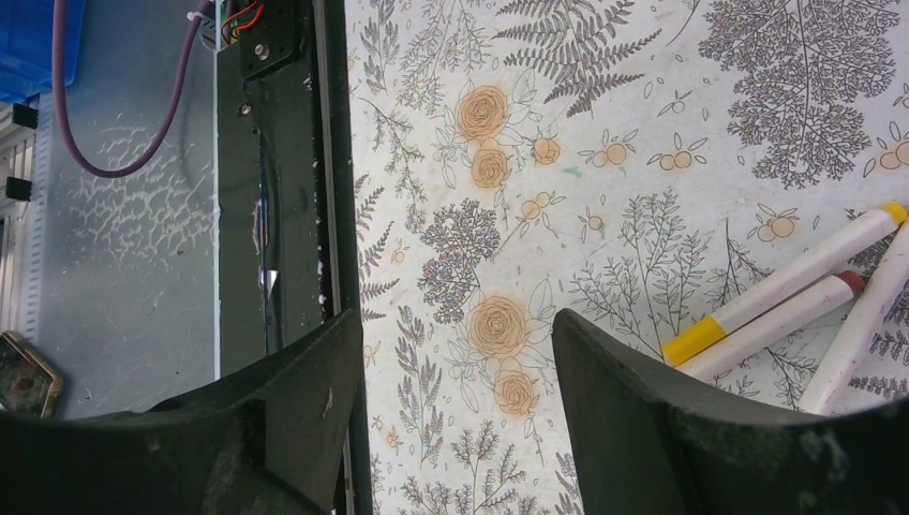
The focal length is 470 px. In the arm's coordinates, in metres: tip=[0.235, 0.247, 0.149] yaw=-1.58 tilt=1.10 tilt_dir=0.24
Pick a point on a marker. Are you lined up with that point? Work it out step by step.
Marker: at (879, 222)
Spot straight below the gripper: (568, 329)
Gap right in the image ≈ 0.148 m
Gap up in the image ≈ 0.044 m
Image right, in the arm's axes = (cos(yaw), sin(yaw)) = (cos(-1.58), sin(-1.58)) = (-0.009, -1.000)
Image up, in the arm's axes = (-sin(yaw), cos(yaw)) = (1.000, -0.009)
Move = gap right * image right + gap up * image up = 0.148 * (-0.009, -1.000) + 0.044 * (1.000, -0.009) = (0.043, -0.148) m
Goal = tip + move = (0.235, 0.247) + (0.043, -0.148) = (0.278, 0.099) m
Distance to move = sqrt(0.043^2 + (-0.148)^2) = 0.154 m
Lined up (within 0.02 m)? 0.154 >= 0.02, so no
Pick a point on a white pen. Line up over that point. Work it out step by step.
White pen: at (850, 346)
Spot straight below the gripper: (568, 329)
Gap right in the image ≈ 0.131 m
Gap up in the image ≈ -0.011 m
Image right, in the arm's axes = (cos(yaw), sin(yaw)) = (cos(-1.58), sin(-1.58)) = (-0.009, -1.000)
Image up, in the arm's axes = (-sin(yaw), cos(yaw)) = (1.000, -0.009)
Move = gap right * image right + gap up * image up = 0.131 * (-0.009, -1.000) + (-0.011) * (1.000, -0.009) = (-0.012, -0.131) m
Goal = tip + move = (0.235, 0.247) + (-0.012, -0.131) = (0.223, 0.116) m
Distance to move = sqrt((-0.012)^2 + (-0.131)^2) = 0.132 m
Already lined up (within 0.02 m)? 0.132 >= 0.02, so no
